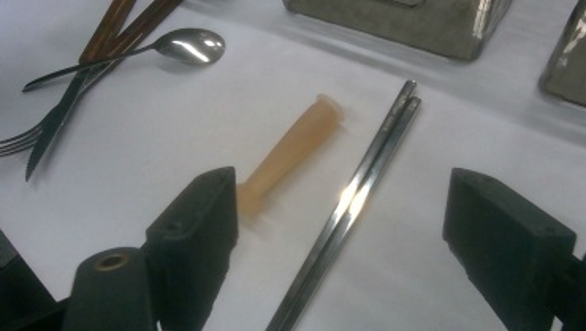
Query: What's the distance to the matte pale-orange handle at pixel column 292, row 151 from the camera position? Answer in cm. Leave out the unit.
Result: 19.2
Query: Need depth of the spot at column 83, row 136 from the camera. Answer in cm. Leave out the unit.
Result: 25.5
Query: how far is it the matte pale-orange handle at pixel column 292, row 151 to the spot at column 376, row 252
Answer in cm. Leave out the unit.
Result: 7.0
